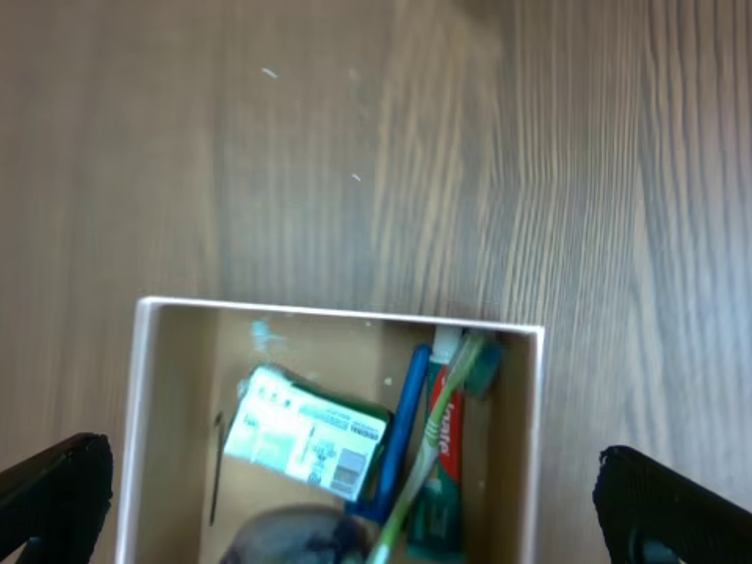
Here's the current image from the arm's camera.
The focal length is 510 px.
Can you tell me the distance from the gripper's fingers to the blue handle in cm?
23.9 cm

